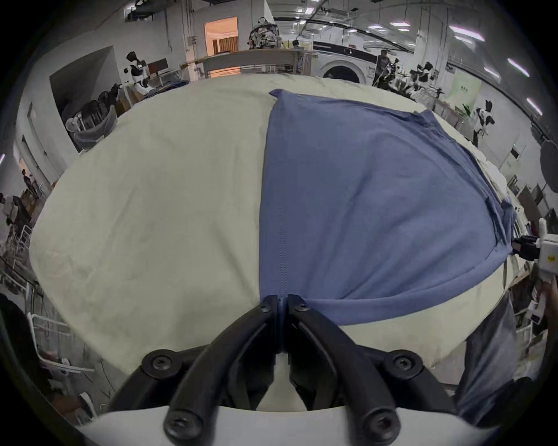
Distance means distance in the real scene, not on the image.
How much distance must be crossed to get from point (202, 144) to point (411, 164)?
1.096 ft

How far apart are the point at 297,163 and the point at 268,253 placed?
12.4 centimetres

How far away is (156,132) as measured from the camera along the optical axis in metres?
0.234

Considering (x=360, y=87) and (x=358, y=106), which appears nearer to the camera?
(x=358, y=106)

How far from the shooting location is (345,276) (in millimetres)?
159

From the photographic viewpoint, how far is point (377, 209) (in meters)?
0.187

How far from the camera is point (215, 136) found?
212mm

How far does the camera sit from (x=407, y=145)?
232mm

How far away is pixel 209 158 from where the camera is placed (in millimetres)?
189

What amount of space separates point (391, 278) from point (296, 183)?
16.3 cm

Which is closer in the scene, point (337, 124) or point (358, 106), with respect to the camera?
point (337, 124)

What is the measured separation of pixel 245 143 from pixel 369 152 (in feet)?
0.619

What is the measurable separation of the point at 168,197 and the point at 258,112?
0.217 m

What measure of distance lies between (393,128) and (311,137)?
0.223 metres

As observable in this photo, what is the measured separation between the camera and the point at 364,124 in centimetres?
26.1

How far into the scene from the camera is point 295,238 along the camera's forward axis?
170 mm

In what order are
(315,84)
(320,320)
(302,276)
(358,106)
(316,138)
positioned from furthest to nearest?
(315,84) > (358,106) > (316,138) > (302,276) > (320,320)

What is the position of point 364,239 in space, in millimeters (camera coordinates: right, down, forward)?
(98, 19, 175)

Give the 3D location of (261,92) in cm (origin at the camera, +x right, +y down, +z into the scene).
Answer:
(-4.5, -34.0, 34.1)

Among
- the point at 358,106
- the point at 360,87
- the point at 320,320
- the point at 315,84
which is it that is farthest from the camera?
the point at 360,87

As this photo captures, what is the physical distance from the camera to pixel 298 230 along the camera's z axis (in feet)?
0.569

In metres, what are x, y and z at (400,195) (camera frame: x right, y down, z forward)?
(0.174, -0.040, 0.194)
